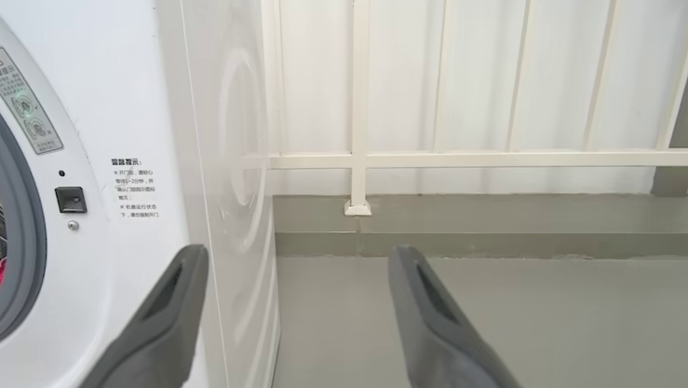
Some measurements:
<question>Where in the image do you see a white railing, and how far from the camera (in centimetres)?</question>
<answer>x=526, y=157, 134.6 centimetres</answer>
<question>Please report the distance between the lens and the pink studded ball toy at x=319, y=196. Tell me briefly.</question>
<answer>I can't find the pink studded ball toy in this picture.</answer>
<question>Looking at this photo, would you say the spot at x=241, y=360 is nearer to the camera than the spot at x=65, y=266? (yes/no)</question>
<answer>no</answer>
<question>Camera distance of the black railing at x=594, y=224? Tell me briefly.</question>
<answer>I can't spot any black railing.</answer>
